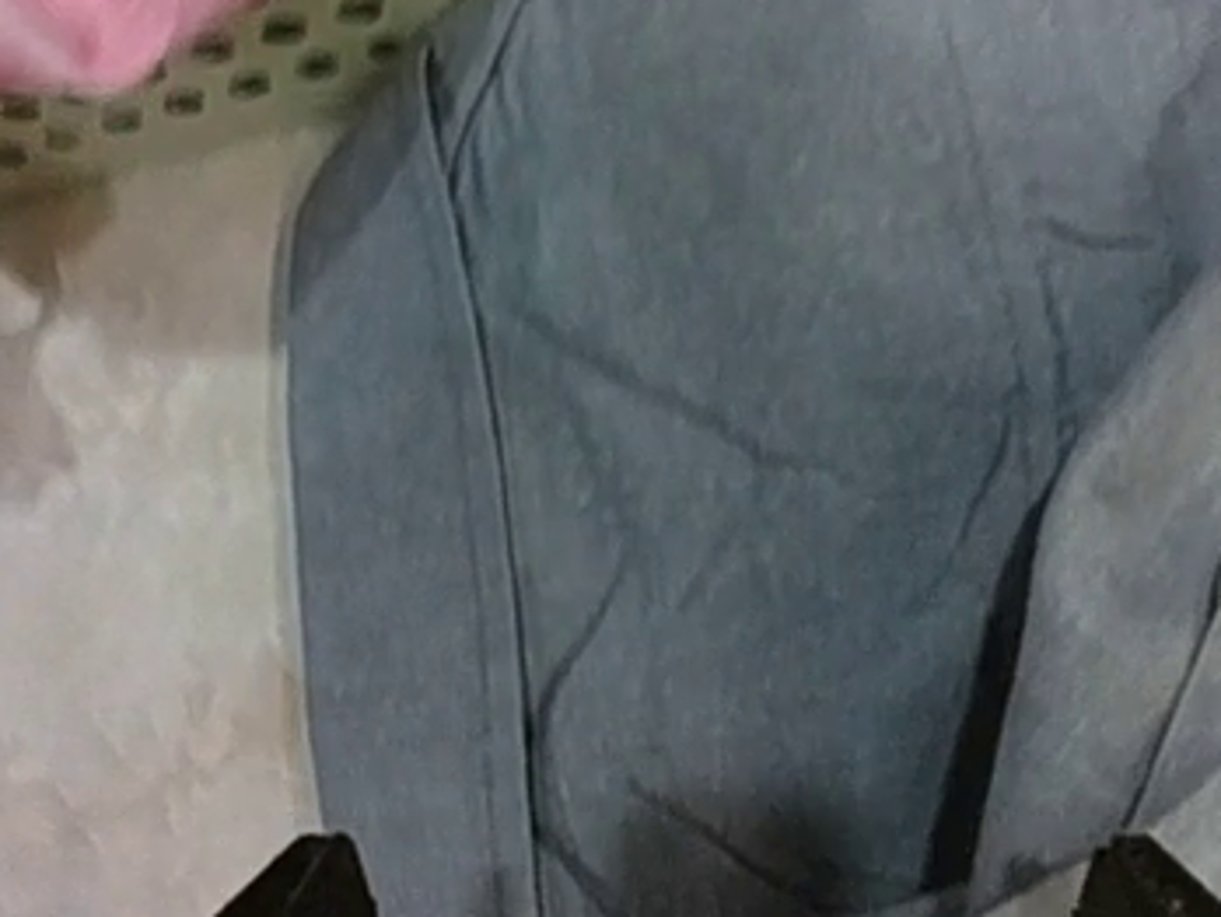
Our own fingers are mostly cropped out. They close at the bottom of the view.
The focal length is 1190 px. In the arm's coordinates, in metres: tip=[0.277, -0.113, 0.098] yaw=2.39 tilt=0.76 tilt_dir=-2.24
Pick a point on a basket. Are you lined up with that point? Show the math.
Basket: at (295, 64)
Where the gripper would land if it went straight down: (767, 804)
Offset right in the image ≈ -0.086 m
Offset up in the image ≈ 0.127 m
Image right, in the arm's axes = (cos(yaw), sin(yaw)) = (cos(2.39), sin(2.39)) = (-0.731, 0.683)
Image up, in the arm's axes = (-sin(yaw), cos(yaw)) = (-0.683, -0.731)
Move = offset right × image right + offset up × image up = -0.086 × (-0.731, 0.683) + 0.127 × (-0.683, -0.731) = (-0.024, -0.152) m
Target = tip + move = (0.277, -0.113) + (-0.024, -0.152) = (0.253, -0.265) m
Distance to move = √((-0.024)² + (-0.152)²) = 0.154 m
Lined up (within 0.02 m)? 0.154 ≥ 0.02, so no
